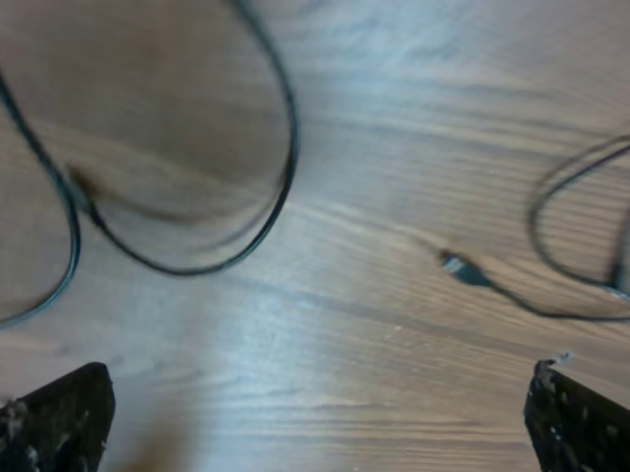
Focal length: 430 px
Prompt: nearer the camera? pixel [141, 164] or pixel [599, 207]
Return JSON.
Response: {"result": "pixel [141, 164]"}

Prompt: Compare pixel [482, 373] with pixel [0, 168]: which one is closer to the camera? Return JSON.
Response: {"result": "pixel [0, 168]"}

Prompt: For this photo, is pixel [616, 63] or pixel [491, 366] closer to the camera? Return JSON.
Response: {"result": "pixel [616, 63]"}

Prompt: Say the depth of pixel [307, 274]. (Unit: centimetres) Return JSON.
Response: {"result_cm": 31.7}

